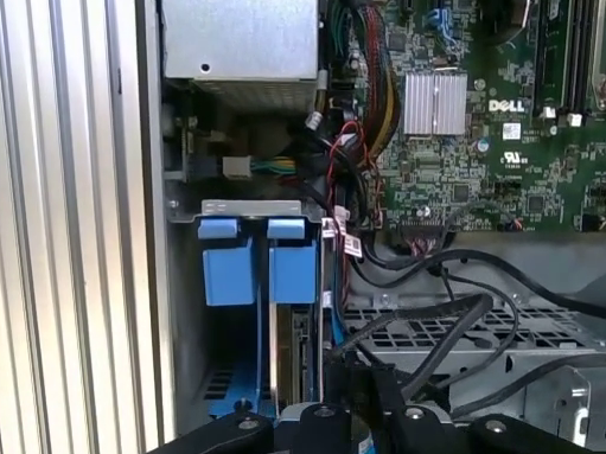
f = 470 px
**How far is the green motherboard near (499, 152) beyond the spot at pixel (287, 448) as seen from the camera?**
9.3 in.

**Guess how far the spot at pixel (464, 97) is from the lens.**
12.9 in.

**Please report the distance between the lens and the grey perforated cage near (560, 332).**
11.8 in.

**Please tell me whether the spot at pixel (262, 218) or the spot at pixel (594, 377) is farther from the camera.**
The spot at pixel (594, 377).

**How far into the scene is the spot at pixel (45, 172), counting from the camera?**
14.1 in.

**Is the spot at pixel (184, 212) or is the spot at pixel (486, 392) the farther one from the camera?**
The spot at pixel (486, 392).

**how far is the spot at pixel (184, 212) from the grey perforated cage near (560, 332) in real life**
9.9 in.

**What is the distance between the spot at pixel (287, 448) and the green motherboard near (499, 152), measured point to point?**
11.7 in.

